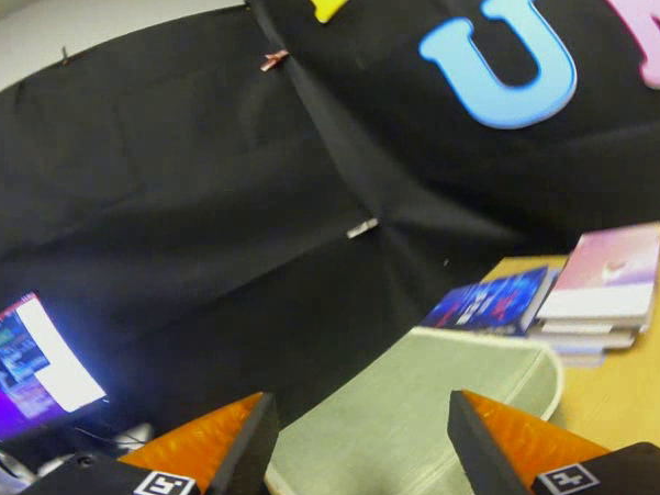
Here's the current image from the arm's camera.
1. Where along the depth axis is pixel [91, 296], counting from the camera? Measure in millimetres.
899
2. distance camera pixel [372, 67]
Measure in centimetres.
92.2
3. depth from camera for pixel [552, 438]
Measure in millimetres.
84
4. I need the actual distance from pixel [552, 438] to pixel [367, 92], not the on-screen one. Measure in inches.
43.5
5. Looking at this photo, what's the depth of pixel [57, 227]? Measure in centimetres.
88.9
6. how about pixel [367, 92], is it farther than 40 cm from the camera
yep
